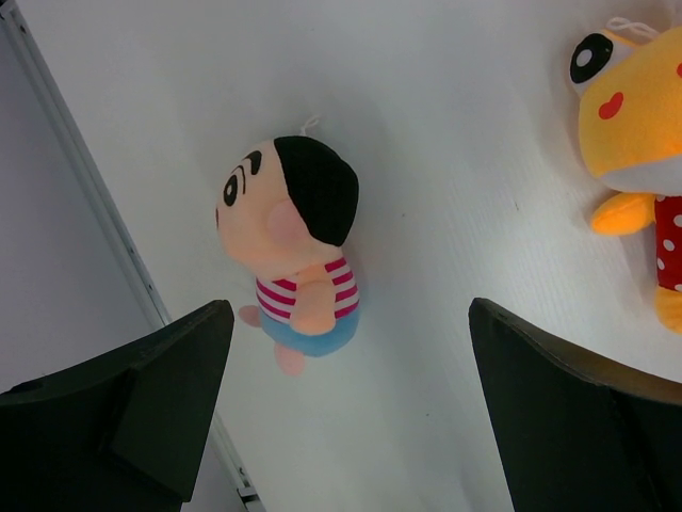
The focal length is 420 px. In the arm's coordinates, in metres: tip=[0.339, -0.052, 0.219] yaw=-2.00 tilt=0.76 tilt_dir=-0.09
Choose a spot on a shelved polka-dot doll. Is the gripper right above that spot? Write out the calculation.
Shelved polka-dot doll: pixel (626, 82)
Spot straight below the gripper: (427, 241)
Gap right in the picture: about 0.115 m
Gap up in the picture: about 0.100 m
Picture right, in the arm's axes = (cos(yaw), sin(yaw)) = (cos(-2.00), sin(-2.00)) = (-0.416, -0.909)
Picture up, in the arm's axes = (-sin(yaw), cos(yaw)) = (0.909, -0.416)
Move = gap right * picture right + gap up * picture up = 0.115 * (-0.416, -0.909) + 0.100 * (0.909, -0.416) = (0.043, -0.146) m
New position = tip + move = (0.339, -0.052) + (0.043, -0.146) = (0.382, -0.198) m
Distance to move = sqrt(0.043^2 + (-0.146)^2) = 0.152 m
Lined up (within 0.02 m)? 0.152 >= 0.02, so no
